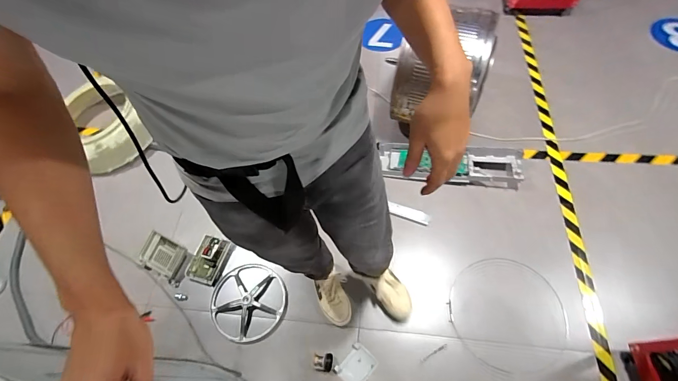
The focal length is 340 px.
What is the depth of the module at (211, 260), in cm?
131.0
